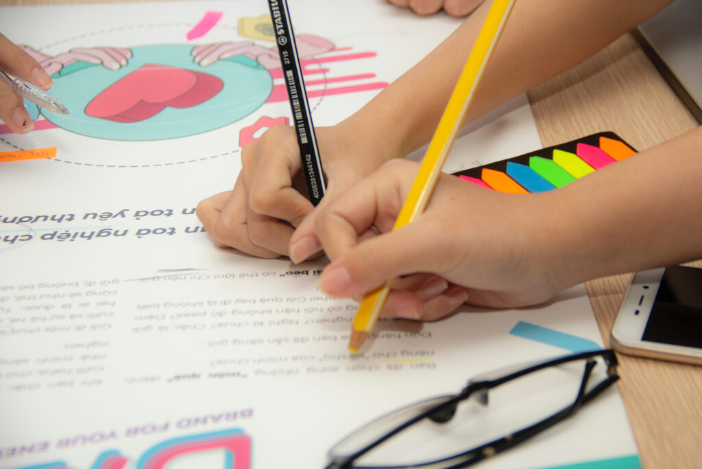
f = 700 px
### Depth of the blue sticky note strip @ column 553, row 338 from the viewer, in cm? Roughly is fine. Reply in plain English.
In camera coordinates, the blue sticky note strip @ column 553, row 338 has a depth of 33 cm.

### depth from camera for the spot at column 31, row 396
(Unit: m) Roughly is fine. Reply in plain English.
The spot at column 31, row 396 sits 0.31 m from the camera.

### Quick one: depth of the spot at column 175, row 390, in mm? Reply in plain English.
The range from the camera to the spot at column 175, row 390 is 313 mm.

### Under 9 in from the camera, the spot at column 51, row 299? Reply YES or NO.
NO.

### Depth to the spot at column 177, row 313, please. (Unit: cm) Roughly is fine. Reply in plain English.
Along the camera's viewing axis, the spot at column 177, row 313 is 34 cm out.

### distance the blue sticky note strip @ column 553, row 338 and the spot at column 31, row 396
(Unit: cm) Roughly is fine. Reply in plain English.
The direct distance between the blue sticky note strip @ column 553, row 338 and the spot at column 31, row 396 works out to 24 cm.

